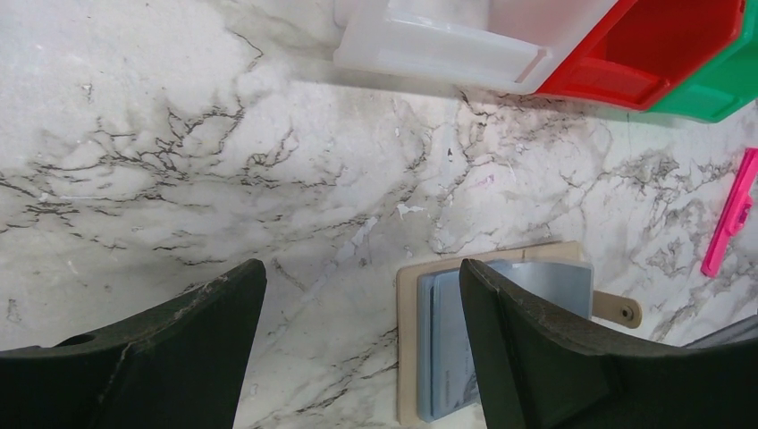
Depth check: is the red bin located at 656,37 closer to or farther from the camera than the white bin located at 488,44 is? Answer closer or farther. Answer in JSON. Answer: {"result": "farther"}
The red bin located at 656,37 stays put; if you carried the white bin located at 488,44 there, would you move it right or left across the image? Answer in JSON. Answer: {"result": "right"}
